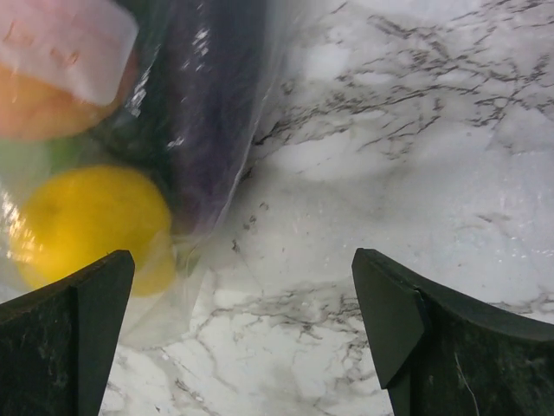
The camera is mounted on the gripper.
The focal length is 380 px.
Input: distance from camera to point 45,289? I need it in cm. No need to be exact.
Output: 10cm
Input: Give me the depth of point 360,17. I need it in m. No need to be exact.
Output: 0.18m
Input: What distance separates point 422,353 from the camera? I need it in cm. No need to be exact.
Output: 9cm
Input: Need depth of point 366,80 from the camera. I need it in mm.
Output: 191mm
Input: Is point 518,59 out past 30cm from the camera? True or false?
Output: False
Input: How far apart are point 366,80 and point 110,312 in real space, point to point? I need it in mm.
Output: 157mm
